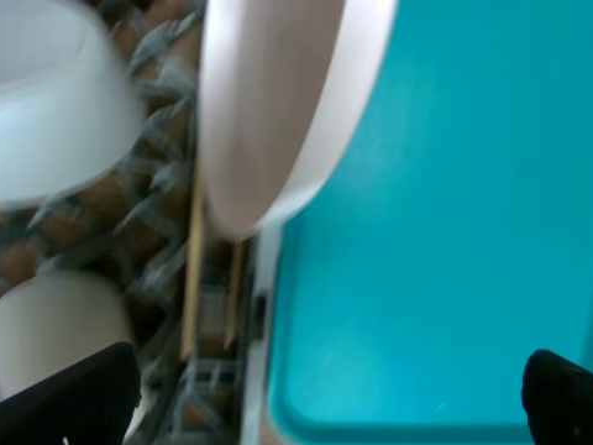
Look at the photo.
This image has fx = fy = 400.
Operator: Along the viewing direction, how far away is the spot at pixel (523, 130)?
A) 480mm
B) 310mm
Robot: B)
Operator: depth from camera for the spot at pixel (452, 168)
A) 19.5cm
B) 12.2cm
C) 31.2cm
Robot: C)
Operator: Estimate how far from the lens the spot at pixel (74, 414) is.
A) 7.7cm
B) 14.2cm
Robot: A)
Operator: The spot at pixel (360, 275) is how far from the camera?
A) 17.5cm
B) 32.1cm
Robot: B)
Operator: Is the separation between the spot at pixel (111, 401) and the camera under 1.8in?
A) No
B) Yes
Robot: A)
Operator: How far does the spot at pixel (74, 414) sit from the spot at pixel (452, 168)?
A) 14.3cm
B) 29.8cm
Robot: B)
